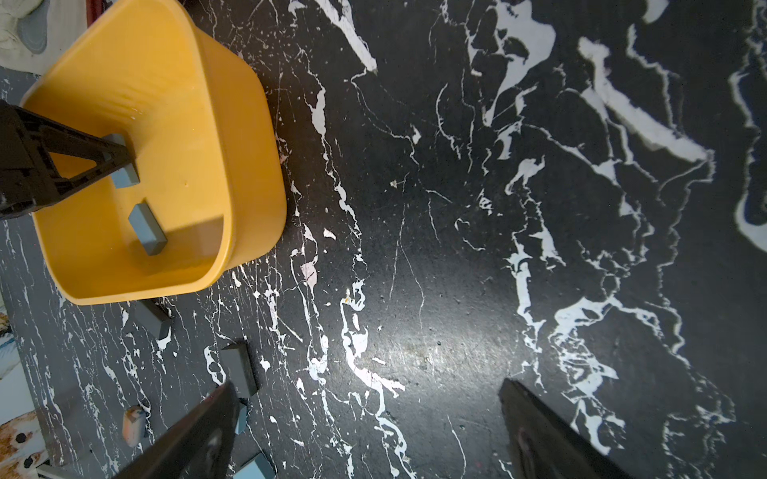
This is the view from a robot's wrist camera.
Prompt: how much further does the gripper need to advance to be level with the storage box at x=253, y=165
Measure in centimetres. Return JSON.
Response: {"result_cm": 10.2}

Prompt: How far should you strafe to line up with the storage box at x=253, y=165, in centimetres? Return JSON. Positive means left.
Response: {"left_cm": 7.4}

